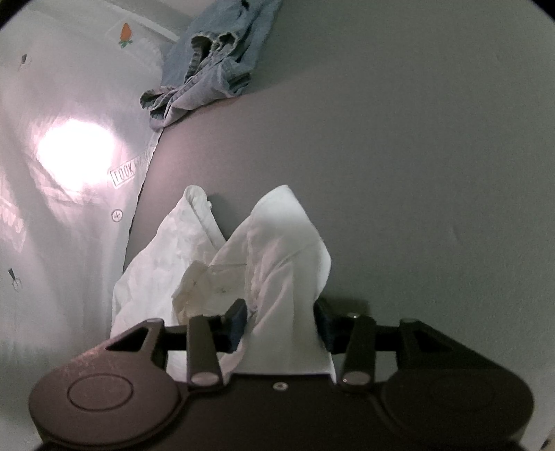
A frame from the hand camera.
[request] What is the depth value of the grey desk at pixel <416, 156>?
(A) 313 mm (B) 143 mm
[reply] B
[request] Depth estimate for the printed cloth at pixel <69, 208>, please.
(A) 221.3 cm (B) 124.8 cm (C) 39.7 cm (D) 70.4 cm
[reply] C
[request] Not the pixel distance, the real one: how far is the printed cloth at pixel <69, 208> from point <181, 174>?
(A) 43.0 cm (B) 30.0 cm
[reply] B
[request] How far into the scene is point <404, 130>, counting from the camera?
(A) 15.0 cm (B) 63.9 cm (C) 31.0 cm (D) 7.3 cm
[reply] A
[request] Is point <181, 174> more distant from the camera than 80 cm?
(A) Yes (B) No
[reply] B
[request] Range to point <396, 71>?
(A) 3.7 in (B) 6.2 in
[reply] B
